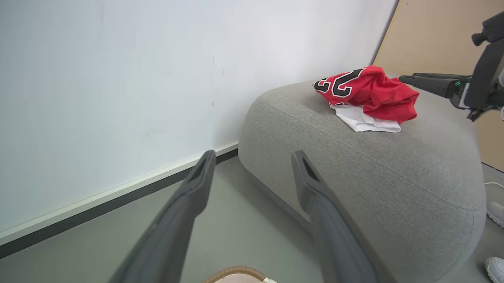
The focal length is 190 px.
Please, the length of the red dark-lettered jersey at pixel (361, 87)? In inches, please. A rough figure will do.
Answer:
Estimated 7 inches.
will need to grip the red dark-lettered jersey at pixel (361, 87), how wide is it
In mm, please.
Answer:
79 millimeters, roughly.
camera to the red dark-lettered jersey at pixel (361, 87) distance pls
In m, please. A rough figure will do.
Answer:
Around 0.37 meters.
